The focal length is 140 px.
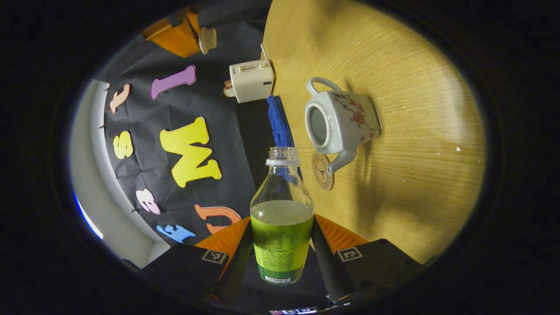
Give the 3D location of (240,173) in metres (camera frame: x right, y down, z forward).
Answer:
(-0.179, 0.069, 0.610)

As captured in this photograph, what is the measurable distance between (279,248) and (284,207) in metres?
0.043

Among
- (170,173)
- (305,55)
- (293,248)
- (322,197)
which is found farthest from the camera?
(170,173)

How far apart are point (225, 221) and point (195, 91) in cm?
78.4

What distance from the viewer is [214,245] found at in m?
0.074

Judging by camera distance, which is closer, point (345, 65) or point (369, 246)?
point (369, 246)

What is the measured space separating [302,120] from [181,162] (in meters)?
0.597

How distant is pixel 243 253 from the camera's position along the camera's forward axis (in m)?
0.078

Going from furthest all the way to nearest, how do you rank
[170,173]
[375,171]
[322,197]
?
[170,173] > [322,197] > [375,171]

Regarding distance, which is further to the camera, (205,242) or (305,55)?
(305,55)

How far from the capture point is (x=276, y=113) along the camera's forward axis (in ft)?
1.311

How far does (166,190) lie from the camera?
1.878 ft

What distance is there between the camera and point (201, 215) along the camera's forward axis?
2.072ft

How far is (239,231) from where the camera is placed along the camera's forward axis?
0.332 ft

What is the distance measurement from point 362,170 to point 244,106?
567mm

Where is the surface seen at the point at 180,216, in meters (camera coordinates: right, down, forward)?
(-0.600, 0.386, 0.619)

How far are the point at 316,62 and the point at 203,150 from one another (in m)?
0.583

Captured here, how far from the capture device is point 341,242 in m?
0.076

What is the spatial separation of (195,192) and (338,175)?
0.669m

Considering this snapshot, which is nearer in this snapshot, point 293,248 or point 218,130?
point 293,248

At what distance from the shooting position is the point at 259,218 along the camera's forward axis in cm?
10.1

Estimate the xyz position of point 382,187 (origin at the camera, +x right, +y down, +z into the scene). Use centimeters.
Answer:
(11.3, 3.4, 12.3)

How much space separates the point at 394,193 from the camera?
104 mm
